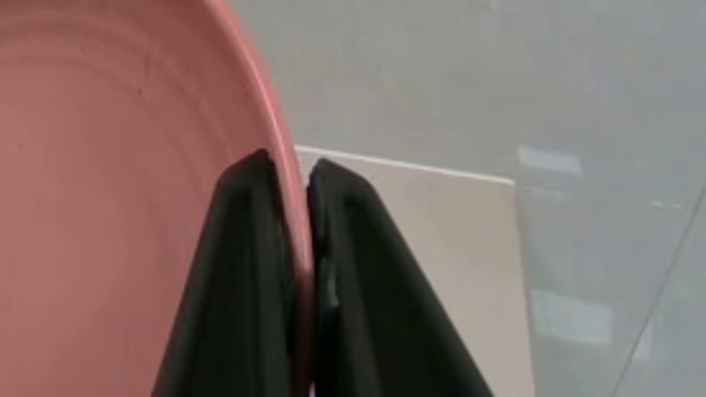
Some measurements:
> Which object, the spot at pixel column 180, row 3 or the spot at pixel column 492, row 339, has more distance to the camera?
Between the spot at pixel column 492, row 339 and the spot at pixel column 180, row 3, the one that lies farther from the camera is the spot at pixel column 492, row 339.
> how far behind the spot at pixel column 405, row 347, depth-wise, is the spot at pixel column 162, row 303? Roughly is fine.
The depth gap between the spot at pixel column 405, row 347 and the farther spot at pixel column 162, row 303 is 2 inches.
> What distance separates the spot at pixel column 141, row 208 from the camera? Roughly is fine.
The spot at pixel column 141, row 208 appears at a camera distance of 6 inches.
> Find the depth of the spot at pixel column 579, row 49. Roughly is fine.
The image puts the spot at pixel column 579, row 49 at a depth of 29 inches.
